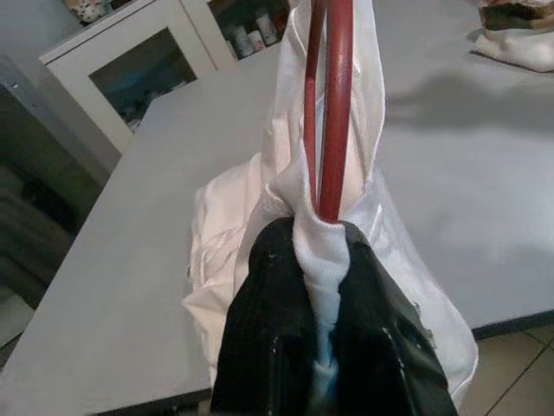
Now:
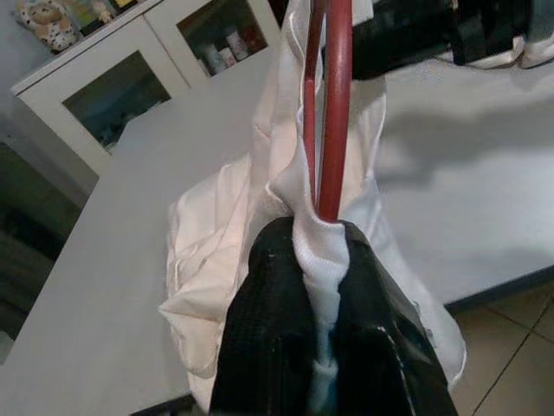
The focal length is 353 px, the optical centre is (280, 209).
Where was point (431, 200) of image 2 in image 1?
[476, 211]
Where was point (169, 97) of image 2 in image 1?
[195, 78]
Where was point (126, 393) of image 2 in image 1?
[144, 380]
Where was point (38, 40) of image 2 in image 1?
[68, 10]
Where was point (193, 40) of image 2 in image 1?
[222, 20]
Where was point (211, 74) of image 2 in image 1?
[239, 57]
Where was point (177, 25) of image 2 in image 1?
[208, 4]
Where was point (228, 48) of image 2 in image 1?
[257, 31]
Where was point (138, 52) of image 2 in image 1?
[167, 29]
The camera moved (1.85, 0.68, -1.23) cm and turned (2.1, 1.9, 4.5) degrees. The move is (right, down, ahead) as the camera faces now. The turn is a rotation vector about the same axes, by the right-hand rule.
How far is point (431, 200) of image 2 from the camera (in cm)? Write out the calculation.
In image 1: (476, 211)
Lens distortion: small
Without the rotation = (476, 211) rotated by (-2.1, -1.9, -4.5) degrees = (461, 209)
Shift in x = 461 − 431 = 30 px
Pixels from centre = 461 − 280 = 181 px
Depth = (focal length × move right − pixels from centre × move ahead) ÷ shift = (353 × 1.85 − 181 × (-1.23)) ÷ 30 = (653.05 − (-222.63)) ÷ 30 = 875.68 ÷ 30 = 29.2 cm
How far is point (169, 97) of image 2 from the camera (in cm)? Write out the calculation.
In image 1: (195, 78)
Lens distortion: small
Without the rotation = (195, 78) rotated by (-2.1, -1.9, -4.5) degrees = (174, 99)
Shift in x = 174 − 169 = 5 px, too small to triangulate
Depth ≈ 104.2 cm
